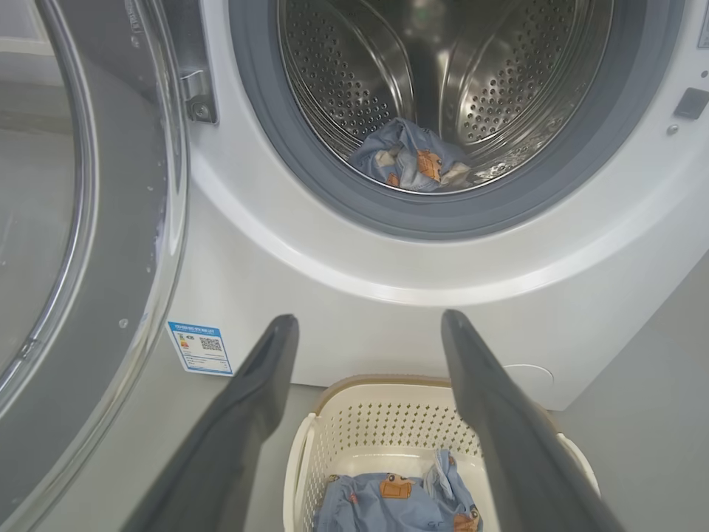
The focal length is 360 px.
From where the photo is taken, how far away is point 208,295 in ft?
1.390

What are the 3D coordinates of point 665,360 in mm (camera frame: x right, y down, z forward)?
(579, 179, 630)

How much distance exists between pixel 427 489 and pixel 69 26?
509 millimetres

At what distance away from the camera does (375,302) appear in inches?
16.10

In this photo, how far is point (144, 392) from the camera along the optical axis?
523 mm

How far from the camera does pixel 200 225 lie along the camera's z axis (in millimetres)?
360

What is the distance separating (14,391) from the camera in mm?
180

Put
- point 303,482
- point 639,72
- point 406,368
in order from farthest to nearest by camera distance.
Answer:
point 406,368 → point 303,482 → point 639,72

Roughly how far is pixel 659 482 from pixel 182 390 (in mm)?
684

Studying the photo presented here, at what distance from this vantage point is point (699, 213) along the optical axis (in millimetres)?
297

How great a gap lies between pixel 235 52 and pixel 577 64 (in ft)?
0.977

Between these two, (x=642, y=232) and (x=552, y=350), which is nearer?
(x=642, y=232)

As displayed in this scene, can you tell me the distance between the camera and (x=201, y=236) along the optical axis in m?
0.369

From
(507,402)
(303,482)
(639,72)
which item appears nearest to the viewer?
(507,402)

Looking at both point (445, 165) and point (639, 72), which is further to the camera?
point (445, 165)

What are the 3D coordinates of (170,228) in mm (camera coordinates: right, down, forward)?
(-90, -18, 180)

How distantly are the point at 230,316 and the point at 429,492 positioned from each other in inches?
12.27

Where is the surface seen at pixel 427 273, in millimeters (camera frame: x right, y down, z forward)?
(79, 8, 397)

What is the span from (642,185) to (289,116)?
320 millimetres

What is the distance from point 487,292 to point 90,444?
35.0 cm

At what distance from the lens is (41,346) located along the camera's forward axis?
7.51 inches

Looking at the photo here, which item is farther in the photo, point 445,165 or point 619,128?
point 445,165

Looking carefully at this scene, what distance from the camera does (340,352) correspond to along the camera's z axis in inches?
18.72
